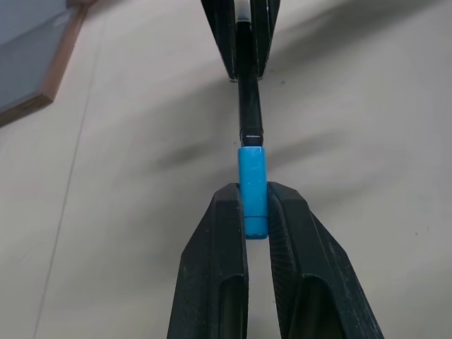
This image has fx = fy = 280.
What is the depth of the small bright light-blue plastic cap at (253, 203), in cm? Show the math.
Real size ≈ 3.2 cm
Edge pixels: (251, 146), (255, 238)
Size in pixels = √((255 − 251)² + (238 − 146)²) = 92 px
Distance = focal length × real size ÷ size in pixels = 280 × 3.2 ÷ 92 = 9.7 cm
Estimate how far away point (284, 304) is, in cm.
6.7
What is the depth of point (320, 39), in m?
0.23
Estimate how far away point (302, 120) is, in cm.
19.3
